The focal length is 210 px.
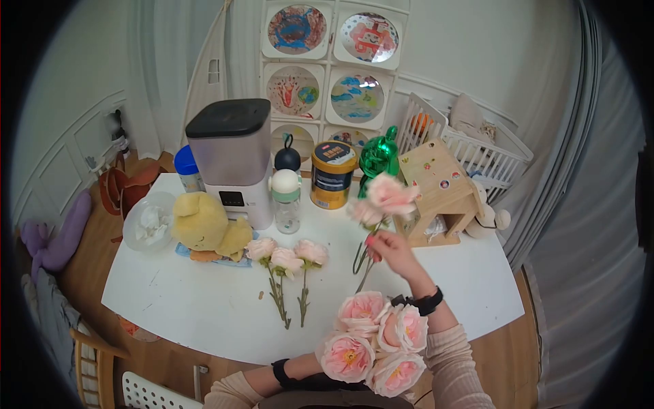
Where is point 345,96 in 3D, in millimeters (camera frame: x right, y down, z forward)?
(95, -770, 1435)

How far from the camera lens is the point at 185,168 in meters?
0.459

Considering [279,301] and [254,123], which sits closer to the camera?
[254,123]

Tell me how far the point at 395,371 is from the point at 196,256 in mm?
510

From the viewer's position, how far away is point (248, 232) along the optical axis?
48.5 centimetres

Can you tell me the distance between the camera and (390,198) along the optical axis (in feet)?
0.996

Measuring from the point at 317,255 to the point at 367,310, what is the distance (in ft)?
0.756

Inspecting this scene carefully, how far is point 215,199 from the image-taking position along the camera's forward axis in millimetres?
429

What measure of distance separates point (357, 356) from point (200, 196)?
42.2 centimetres

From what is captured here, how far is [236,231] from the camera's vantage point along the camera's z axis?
0.457 metres

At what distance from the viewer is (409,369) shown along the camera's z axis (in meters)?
0.201

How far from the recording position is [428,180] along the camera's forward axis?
522mm

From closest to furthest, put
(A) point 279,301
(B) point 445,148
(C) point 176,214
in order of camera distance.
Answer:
(C) point 176,214
(A) point 279,301
(B) point 445,148

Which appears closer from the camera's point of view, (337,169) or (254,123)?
(254,123)

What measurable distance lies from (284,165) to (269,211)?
0.439 ft

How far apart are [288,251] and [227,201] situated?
0.200 metres

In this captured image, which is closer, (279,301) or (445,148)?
(279,301)

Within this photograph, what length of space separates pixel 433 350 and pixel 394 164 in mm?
458

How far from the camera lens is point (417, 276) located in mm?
335

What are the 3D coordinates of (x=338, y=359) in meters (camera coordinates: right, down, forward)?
(0.009, 0.213, 0.222)

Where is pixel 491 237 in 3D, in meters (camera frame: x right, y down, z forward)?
(0.598, 0.142, 0.612)

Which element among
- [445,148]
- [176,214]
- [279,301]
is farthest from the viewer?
[445,148]

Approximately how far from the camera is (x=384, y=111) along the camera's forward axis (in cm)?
149.1
